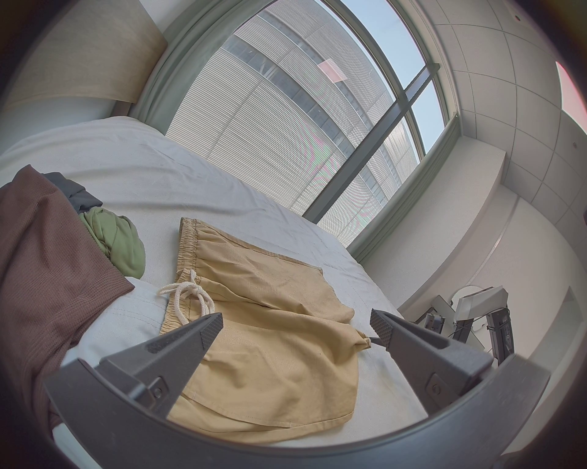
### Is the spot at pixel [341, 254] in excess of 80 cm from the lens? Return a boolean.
True

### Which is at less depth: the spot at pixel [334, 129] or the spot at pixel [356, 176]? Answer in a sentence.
Depth-wise, of the spot at pixel [334, 129] and the spot at pixel [356, 176], the nearer is the spot at pixel [334, 129].

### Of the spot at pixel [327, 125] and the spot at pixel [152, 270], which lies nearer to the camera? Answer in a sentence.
Comparing the spot at pixel [327, 125] with the spot at pixel [152, 270], the nearer to the camera is the spot at pixel [152, 270].

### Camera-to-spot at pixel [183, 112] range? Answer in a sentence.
The depth at the spot at pixel [183, 112] is 70.3 cm.

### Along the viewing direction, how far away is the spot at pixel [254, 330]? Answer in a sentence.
From the lens, the spot at pixel [254, 330] is about 21.6 cm away.

